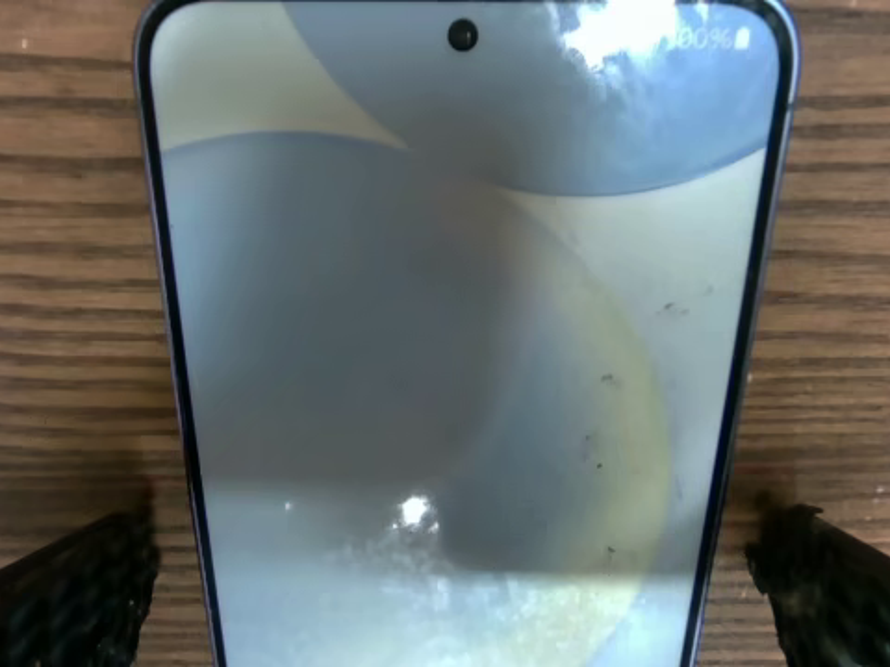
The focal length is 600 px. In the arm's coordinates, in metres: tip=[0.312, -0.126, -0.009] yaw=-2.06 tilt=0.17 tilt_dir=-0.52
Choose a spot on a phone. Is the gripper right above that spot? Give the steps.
Phone: pixel (464, 178)
Where the gripper would land: (433, 547)
Offset right in the picture ≈ 0.003 m
Offset up in the picture ≈ 0.057 m
Picture right, in the arm's axes = (cos(yaw), sin(yaw)) = (cos(-2.06), sin(-2.06)) = (-0.470, -0.883)
Picture up, in the arm's axes = (-sin(yaw), cos(yaw)) = (0.883, -0.470)
Move = offset right · picture right + offset up · picture up = 0.003 · (-0.470, -0.883) + 0.057 · (0.883, -0.470) = (0.049, -0.029) m
Target = tip + move = (0.312, -0.126) + (0.049, -0.029) = (0.361, -0.155) m
Distance to move = √(0.049² + (-0.029)²) = 0.057 m
Lined up (within 0.02 m)? 0.057 ≥ 0.02, so no
